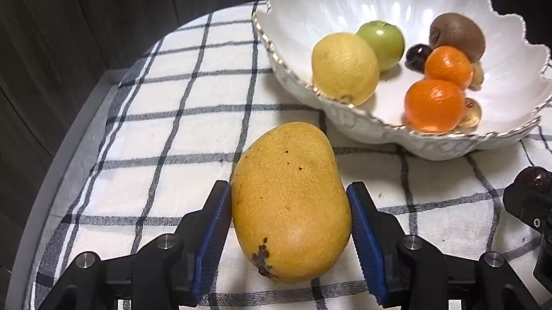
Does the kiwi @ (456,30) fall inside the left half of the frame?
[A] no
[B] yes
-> A
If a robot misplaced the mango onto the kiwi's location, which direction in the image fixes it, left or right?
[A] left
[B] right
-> A
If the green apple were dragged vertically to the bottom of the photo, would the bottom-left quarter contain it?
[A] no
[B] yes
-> A
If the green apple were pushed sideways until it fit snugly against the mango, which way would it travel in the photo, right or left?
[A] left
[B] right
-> A
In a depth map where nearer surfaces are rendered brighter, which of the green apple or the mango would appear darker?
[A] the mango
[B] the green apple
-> B
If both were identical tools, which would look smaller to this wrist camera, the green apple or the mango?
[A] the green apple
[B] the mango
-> A
